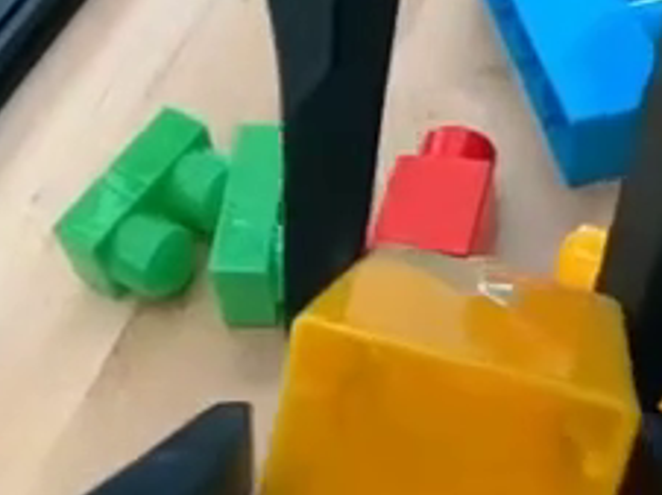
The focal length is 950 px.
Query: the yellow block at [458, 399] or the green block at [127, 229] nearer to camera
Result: The yellow block sits closer.
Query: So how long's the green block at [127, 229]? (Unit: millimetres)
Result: Best guess, 63 millimetres.
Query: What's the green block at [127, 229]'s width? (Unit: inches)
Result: Just about 1.7 inches.
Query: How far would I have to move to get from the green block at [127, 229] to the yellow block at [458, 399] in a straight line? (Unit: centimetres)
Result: Around 24.7 centimetres, point to point.
